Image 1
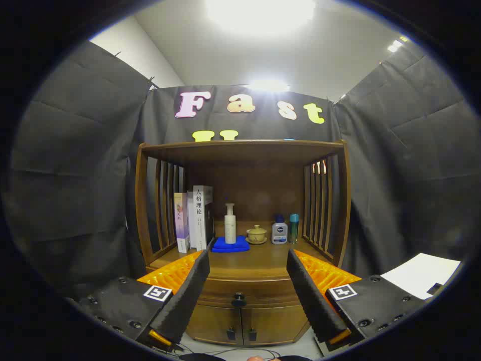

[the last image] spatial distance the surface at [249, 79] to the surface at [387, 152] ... 2036 millimetres
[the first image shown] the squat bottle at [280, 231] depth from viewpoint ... 599 millimetres
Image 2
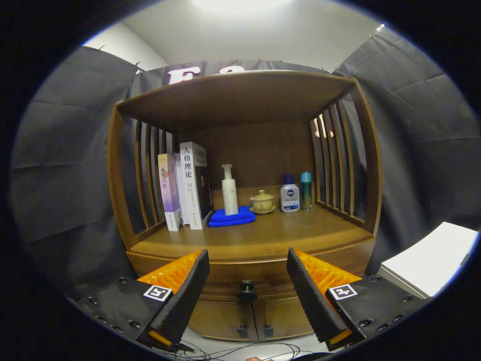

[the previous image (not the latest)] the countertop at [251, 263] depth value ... 435 millimetres
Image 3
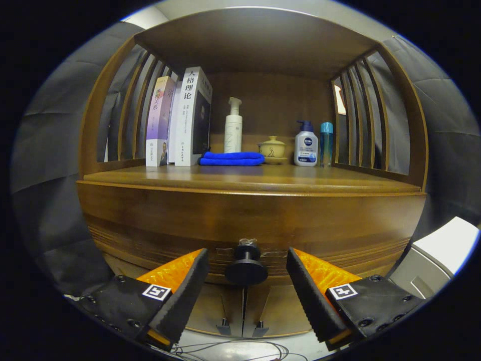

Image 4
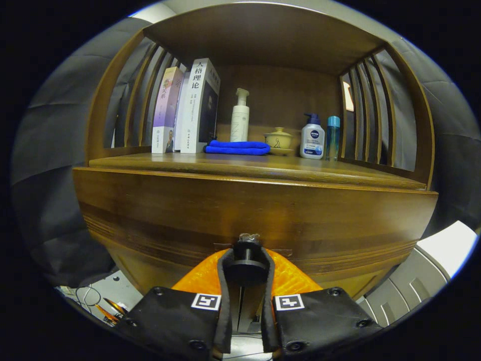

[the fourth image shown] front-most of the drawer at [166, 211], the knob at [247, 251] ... the knob
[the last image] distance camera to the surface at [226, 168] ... 173 millimetres
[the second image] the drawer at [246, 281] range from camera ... 256 millimetres
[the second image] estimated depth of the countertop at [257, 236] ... 353 millimetres
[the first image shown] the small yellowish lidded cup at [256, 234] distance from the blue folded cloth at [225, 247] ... 135 millimetres
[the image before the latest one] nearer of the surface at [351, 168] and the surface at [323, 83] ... the surface at [351, 168]
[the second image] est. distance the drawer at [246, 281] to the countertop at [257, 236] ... 125 millimetres
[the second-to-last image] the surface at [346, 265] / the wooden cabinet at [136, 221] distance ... 284 millimetres
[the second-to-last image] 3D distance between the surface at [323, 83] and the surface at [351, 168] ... 371 millimetres
